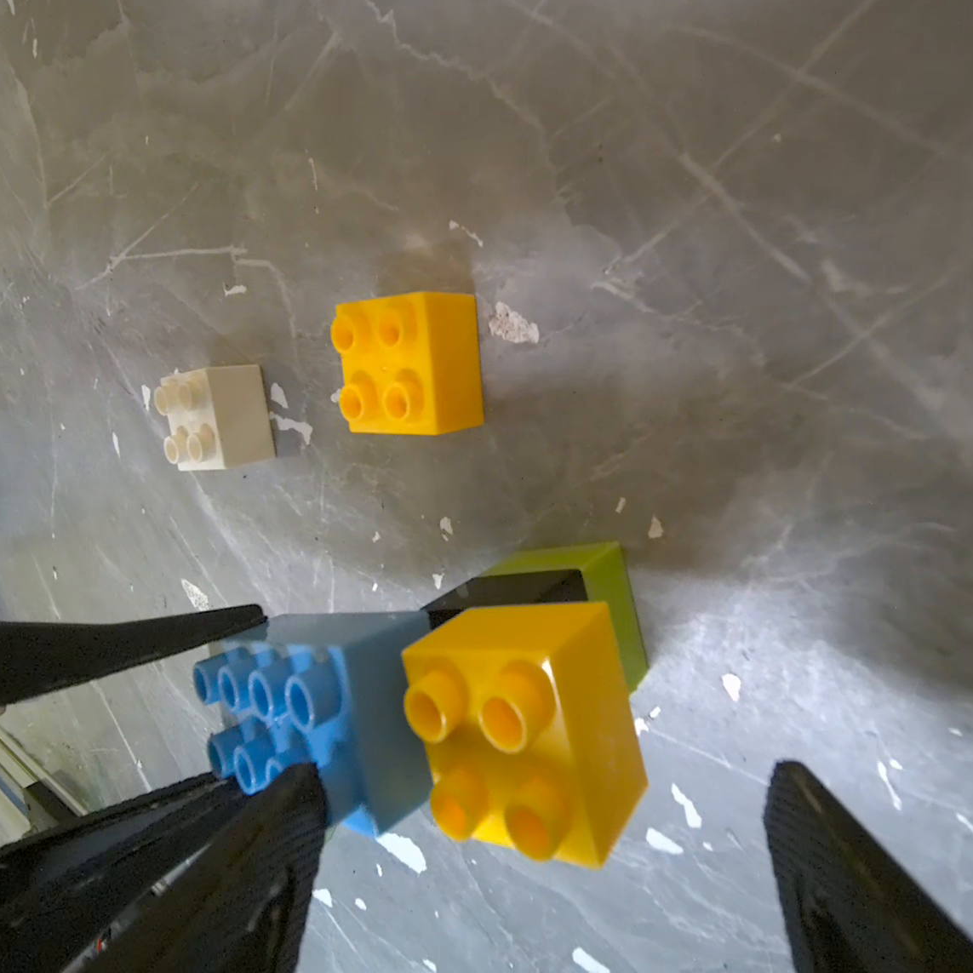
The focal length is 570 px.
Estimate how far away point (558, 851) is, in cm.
8.7
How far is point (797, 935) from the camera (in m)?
0.084
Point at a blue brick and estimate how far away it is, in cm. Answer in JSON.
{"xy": [313, 687], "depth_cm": 9.7}
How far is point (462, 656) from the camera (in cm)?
9.2
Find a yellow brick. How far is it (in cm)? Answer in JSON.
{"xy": [517, 690], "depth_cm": 8.4}
